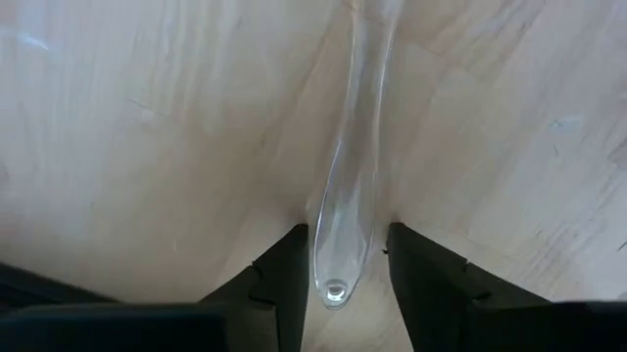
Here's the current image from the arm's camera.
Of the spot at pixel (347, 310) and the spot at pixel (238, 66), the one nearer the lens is the spot at pixel (238, 66).
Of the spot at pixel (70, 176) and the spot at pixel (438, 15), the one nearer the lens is the spot at pixel (438, 15).
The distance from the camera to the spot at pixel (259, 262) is 7.6cm.
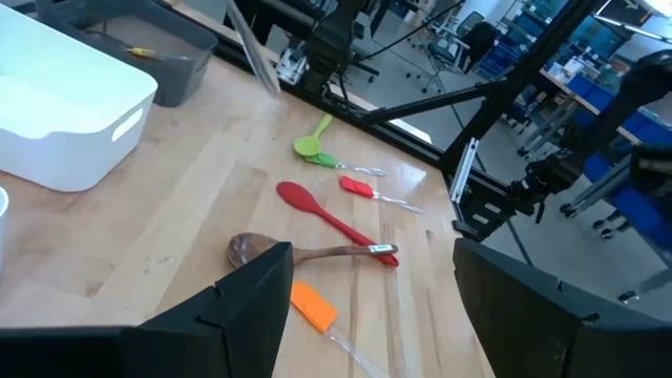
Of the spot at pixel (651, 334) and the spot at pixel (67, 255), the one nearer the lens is the spot at pixel (651, 334).
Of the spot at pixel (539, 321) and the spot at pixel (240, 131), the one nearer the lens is the spot at pixel (539, 321).
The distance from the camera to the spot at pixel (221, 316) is 6.2cm.
